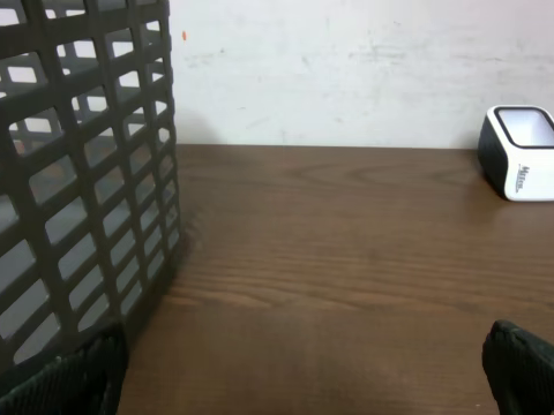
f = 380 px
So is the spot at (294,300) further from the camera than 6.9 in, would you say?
Yep
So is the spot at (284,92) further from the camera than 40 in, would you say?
Nope
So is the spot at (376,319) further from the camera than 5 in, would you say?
Yep
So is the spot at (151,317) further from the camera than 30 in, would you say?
Nope
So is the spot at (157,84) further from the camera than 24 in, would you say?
Nope
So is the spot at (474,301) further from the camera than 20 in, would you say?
Nope
